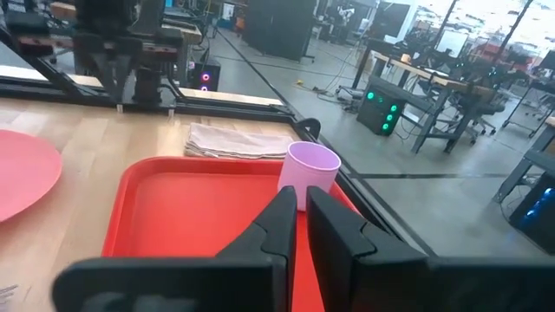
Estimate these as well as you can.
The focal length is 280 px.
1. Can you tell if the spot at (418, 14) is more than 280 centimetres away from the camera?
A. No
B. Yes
B
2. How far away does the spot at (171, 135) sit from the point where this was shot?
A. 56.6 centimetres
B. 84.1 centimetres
A
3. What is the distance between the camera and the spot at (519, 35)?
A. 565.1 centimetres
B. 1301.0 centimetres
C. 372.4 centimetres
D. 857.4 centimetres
C
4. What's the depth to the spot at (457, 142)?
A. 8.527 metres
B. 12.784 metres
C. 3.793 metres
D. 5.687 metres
C
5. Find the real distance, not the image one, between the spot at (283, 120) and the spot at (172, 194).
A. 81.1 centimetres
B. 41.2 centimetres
B
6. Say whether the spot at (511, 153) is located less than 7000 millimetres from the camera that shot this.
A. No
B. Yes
B
